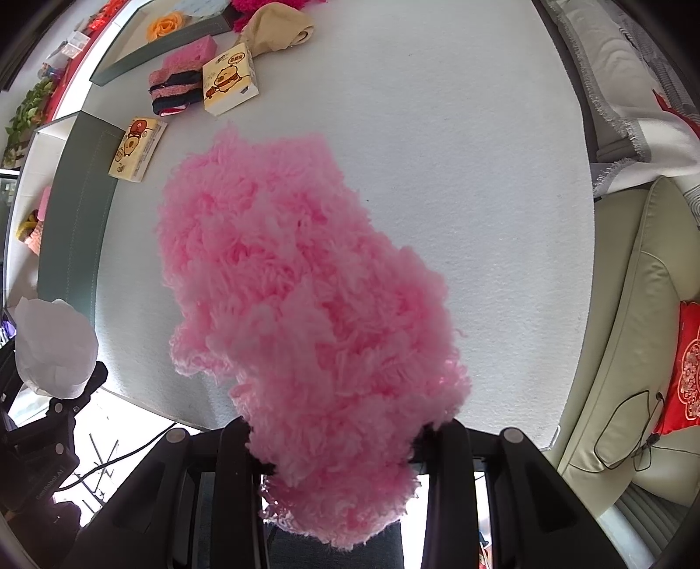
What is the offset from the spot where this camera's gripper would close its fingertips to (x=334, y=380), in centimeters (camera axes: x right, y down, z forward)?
(-0.4, -1.5, -5.5)

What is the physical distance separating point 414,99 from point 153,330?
357mm

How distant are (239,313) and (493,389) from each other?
242 millimetres

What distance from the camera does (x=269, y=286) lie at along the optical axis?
0.252 ft

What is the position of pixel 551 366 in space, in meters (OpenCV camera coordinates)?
(0.216, 0.067, 0.218)

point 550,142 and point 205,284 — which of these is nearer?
point 205,284

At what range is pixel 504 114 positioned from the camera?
0.189 metres

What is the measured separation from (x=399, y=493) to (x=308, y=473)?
3.1cm

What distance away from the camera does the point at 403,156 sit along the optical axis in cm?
20.4

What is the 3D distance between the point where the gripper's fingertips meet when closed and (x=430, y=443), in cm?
6.0

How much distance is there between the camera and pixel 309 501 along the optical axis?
0.066m

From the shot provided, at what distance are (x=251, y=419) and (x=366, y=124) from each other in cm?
23.6

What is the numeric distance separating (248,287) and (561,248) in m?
0.282

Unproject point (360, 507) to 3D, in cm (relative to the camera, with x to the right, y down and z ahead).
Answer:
(0.5, 6.4, 6.7)

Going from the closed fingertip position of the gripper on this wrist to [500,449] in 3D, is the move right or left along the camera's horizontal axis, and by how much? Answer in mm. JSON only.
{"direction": "right", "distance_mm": 47}

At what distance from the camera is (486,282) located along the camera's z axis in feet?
0.698

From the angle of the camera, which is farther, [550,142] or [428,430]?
[550,142]

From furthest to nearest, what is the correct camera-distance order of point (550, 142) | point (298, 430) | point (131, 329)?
point (131, 329) > point (550, 142) > point (298, 430)

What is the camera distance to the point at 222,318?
75 mm

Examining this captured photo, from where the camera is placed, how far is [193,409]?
248mm

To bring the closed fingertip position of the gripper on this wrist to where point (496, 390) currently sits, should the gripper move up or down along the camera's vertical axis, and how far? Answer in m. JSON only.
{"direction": "down", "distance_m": 0.049}

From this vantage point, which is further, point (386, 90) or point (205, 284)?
point (386, 90)

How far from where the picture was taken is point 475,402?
0.739 ft

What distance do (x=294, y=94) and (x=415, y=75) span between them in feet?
0.396

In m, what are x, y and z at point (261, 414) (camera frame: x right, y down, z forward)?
(-0.025, 0.033, 0.073)

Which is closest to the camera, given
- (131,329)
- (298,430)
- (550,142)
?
(298,430)

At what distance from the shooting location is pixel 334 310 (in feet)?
0.256
